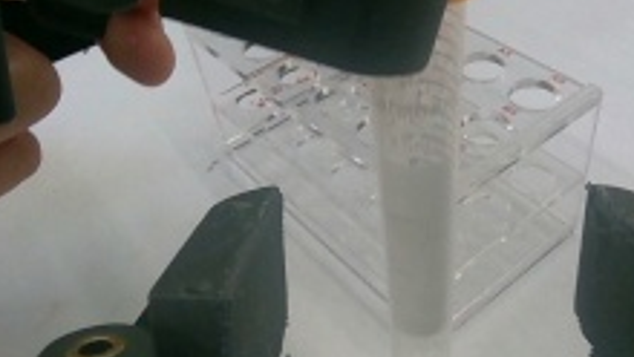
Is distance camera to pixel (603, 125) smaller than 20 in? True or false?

True

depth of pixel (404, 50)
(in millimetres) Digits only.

90

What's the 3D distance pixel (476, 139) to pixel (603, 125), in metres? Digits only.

0.129

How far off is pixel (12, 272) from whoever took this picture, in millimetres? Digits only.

290

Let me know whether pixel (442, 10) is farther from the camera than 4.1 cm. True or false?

True

